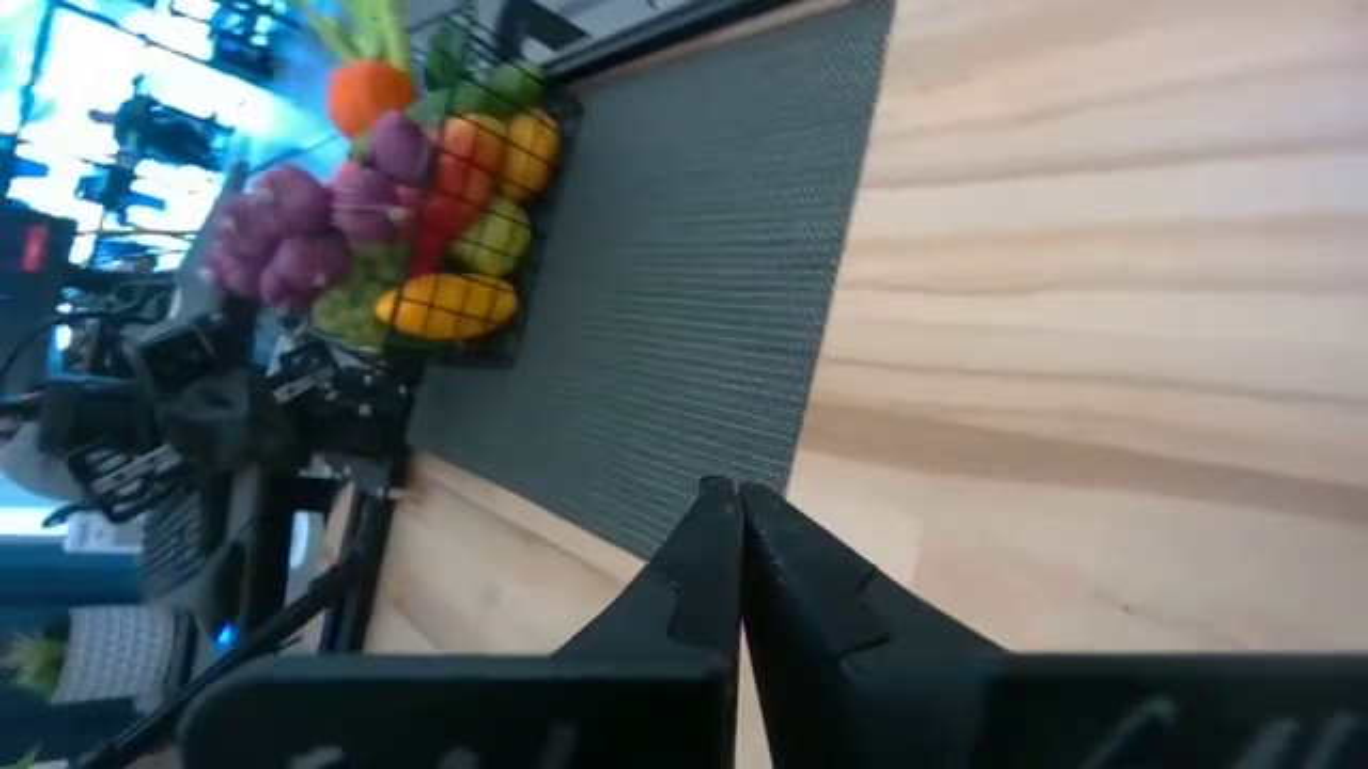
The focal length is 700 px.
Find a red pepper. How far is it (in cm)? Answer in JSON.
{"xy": [434, 223], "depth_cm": 54.2}
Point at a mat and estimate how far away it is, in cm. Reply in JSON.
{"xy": [680, 342], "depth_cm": 46.5}
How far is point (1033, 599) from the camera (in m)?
0.284
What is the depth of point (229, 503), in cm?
97.2
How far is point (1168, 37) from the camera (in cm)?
28.7
